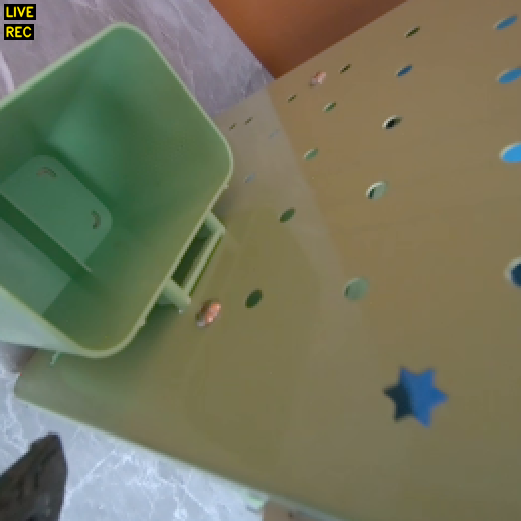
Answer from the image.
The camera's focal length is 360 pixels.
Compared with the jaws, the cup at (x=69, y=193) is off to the left.
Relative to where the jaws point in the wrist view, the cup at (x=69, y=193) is 25 mm up.
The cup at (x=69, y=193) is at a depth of 193 mm.
